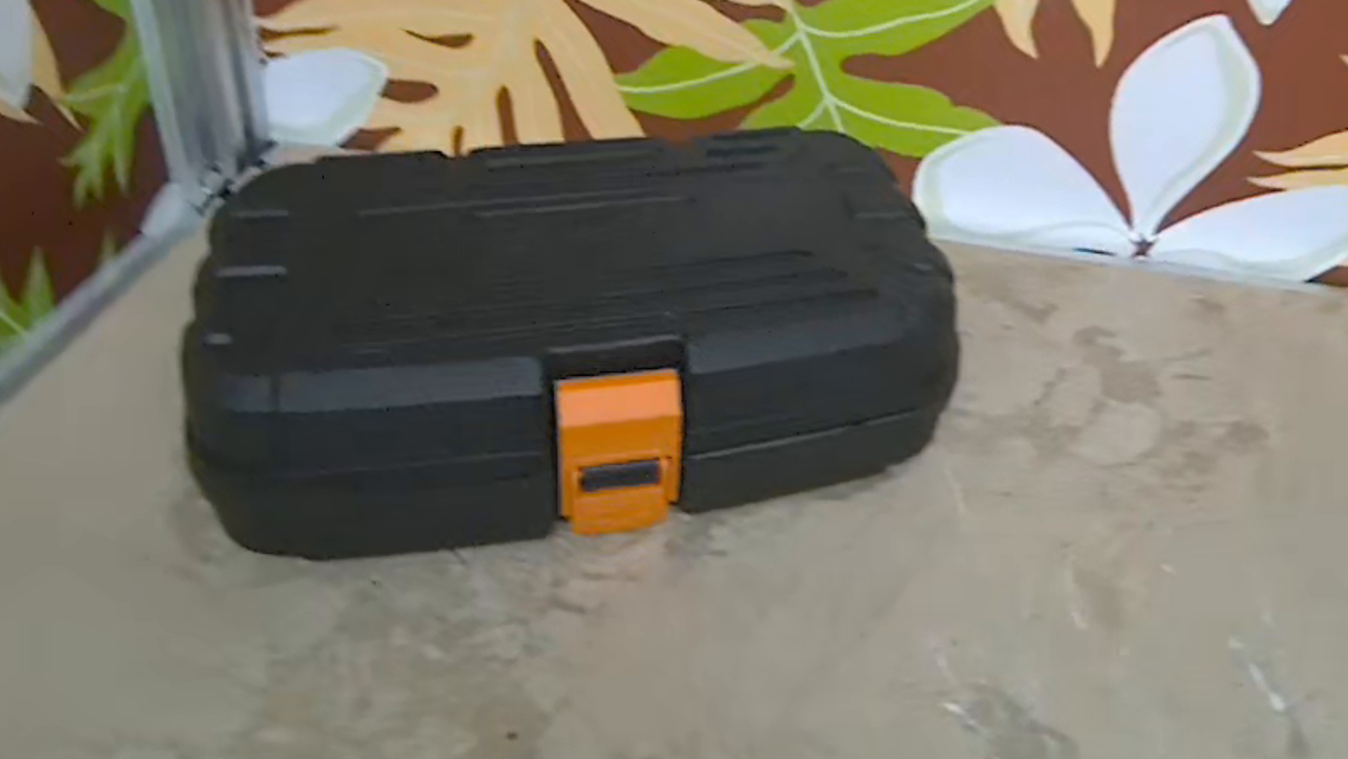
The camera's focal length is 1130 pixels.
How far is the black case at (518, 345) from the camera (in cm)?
32.9
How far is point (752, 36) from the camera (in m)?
0.520
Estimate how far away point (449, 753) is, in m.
0.292
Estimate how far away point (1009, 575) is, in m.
0.356
